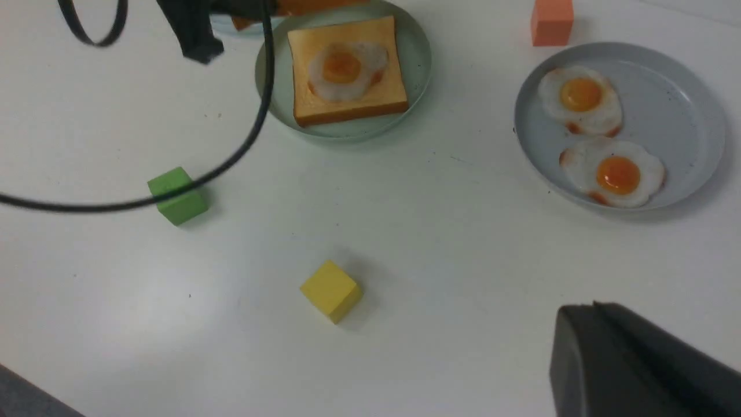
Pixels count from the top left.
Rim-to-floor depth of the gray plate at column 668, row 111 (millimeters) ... 14
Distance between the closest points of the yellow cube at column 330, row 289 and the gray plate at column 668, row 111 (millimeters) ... 204
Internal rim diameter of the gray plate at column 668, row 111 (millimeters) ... 172
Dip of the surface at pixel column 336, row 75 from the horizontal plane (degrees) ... 3
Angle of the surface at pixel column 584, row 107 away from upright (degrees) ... 77
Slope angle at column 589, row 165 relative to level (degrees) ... 3
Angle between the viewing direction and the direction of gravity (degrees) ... 26
